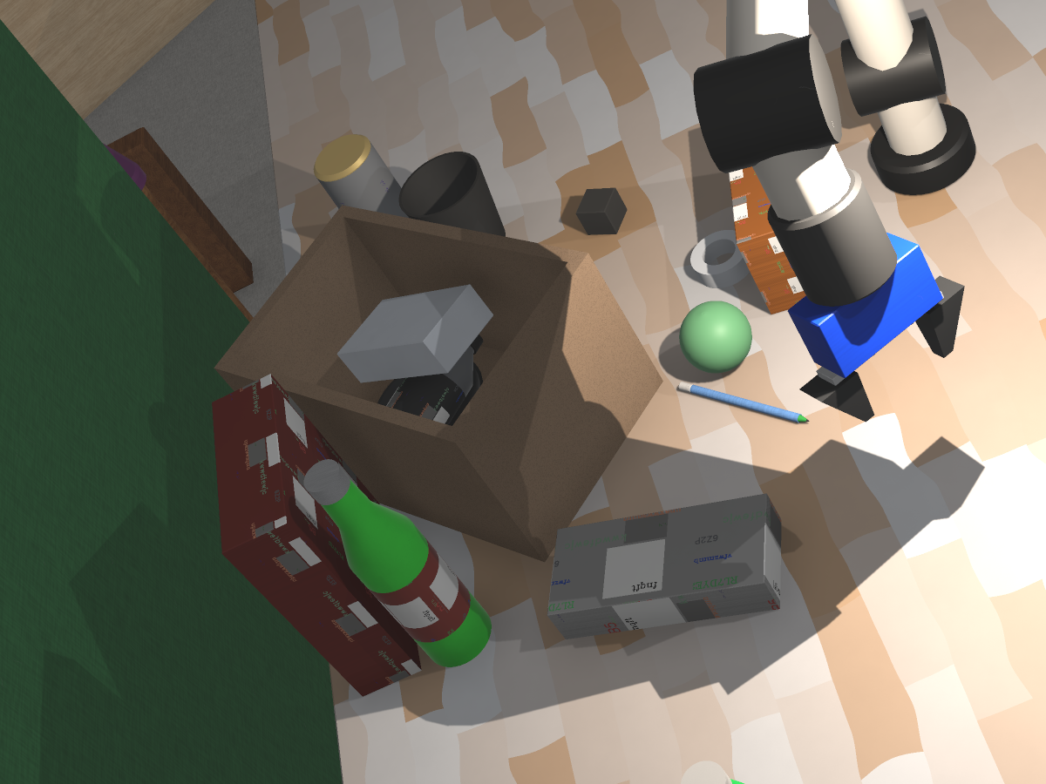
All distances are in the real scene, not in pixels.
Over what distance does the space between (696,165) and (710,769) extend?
2.486 ft

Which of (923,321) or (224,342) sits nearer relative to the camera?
(923,321)

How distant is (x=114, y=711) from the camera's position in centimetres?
176.7

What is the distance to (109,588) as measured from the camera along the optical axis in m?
1.877

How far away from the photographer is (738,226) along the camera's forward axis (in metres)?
1.424

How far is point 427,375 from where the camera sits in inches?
58.72

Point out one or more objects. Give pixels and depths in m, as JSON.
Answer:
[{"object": "block", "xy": [601, 211], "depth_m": 1.613}, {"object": "cup", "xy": [446, 189], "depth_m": 1.709}]

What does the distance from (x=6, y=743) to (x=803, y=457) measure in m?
0.780

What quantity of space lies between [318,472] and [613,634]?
27.3 centimetres

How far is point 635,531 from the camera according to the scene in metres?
1.336

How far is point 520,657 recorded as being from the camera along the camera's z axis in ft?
4.448

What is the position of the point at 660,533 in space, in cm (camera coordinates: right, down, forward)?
(10.8, 11.2, 132.4)

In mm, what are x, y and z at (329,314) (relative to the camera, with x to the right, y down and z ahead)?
(-180, -73, 1560)

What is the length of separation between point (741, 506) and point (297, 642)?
1166 millimetres

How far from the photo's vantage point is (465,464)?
1.321 metres

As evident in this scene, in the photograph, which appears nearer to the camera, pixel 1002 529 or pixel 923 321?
pixel 923 321

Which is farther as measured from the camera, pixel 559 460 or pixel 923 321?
pixel 559 460

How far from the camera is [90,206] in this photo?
2.319 meters
